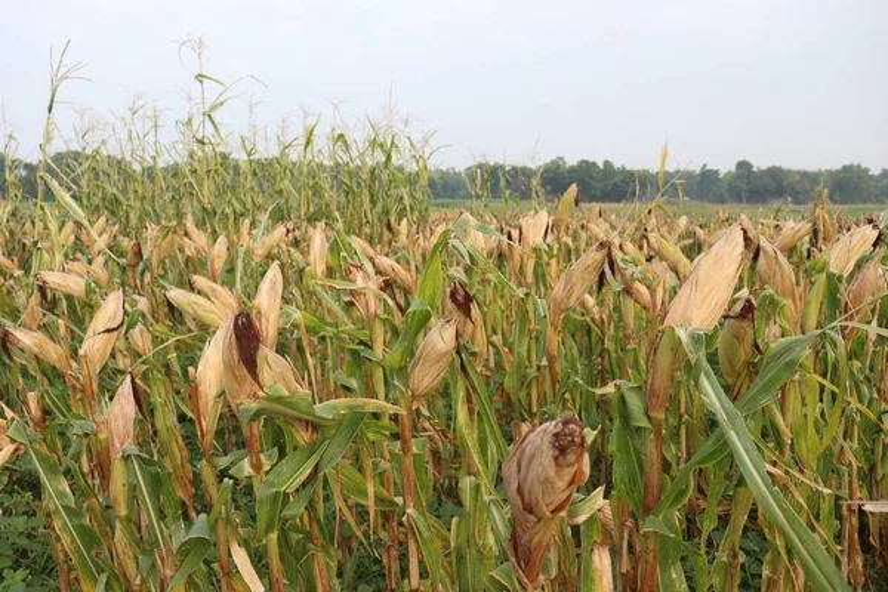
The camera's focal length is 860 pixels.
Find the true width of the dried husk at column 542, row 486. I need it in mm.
85 millimetres
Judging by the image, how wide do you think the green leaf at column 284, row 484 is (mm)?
50 millimetres
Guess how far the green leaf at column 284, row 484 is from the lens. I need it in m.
1.415 metres
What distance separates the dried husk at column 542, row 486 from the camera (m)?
1.013 metres
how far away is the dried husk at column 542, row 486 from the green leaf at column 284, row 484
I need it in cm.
55.7 centimetres
